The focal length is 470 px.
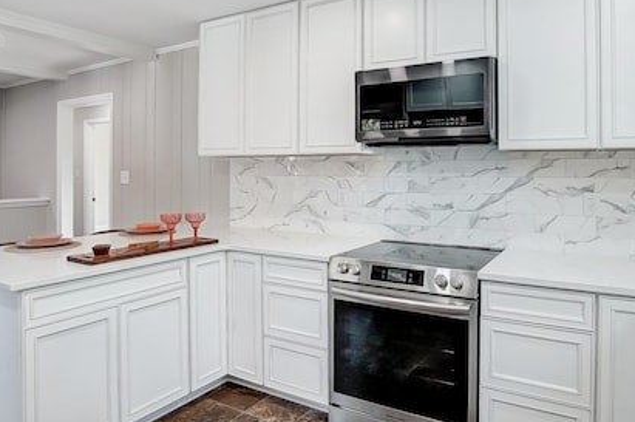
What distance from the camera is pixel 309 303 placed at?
2664 millimetres

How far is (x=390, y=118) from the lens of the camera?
2.50 metres

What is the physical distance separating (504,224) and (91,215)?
4.52 metres

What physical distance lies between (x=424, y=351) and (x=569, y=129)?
127cm

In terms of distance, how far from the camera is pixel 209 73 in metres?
3.43

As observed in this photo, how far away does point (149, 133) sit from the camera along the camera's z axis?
4.37 meters

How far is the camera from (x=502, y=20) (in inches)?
89.6

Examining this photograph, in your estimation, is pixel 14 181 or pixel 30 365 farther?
pixel 14 181

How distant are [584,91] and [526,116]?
0.28 metres

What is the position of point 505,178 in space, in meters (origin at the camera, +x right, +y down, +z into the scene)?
(1.07, -0.19, 2.60)

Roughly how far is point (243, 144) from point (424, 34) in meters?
1.44

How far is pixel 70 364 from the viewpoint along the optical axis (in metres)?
2.21

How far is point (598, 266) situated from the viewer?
2.12m

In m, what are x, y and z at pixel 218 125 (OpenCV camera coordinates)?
(-0.71, -0.62, 3.41)

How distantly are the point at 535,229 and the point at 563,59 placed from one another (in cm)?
91

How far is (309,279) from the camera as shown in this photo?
8.71ft

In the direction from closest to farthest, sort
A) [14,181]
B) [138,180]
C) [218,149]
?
1. [218,149]
2. [138,180]
3. [14,181]

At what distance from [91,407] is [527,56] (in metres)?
2.68

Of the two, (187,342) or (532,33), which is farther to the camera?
(187,342)

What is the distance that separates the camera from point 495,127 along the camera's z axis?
2284 millimetres

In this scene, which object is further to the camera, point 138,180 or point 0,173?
point 0,173

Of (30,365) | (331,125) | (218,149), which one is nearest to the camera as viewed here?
(30,365)

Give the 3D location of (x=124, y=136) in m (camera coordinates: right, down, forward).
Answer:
(-1.84, -0.72, 4.58)
